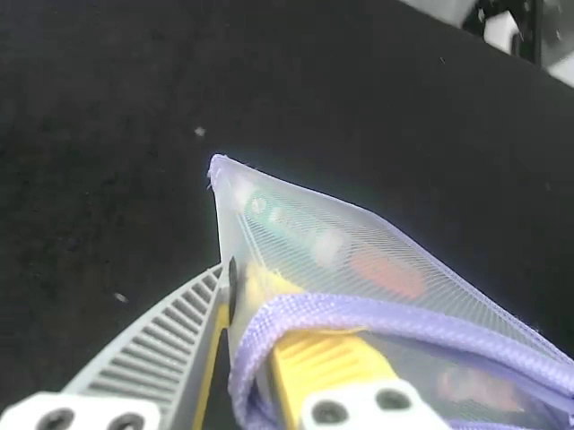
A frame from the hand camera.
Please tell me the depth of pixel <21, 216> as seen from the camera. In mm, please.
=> 259 millimeters
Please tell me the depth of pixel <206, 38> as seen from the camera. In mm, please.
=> 315 millimeters
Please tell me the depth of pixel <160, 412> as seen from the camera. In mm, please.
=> 75 millimeters
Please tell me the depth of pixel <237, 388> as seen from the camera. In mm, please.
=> 100 millimeters
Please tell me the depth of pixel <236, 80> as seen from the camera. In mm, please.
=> 312 millimeters
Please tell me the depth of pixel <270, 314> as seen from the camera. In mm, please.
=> 96 millimeters
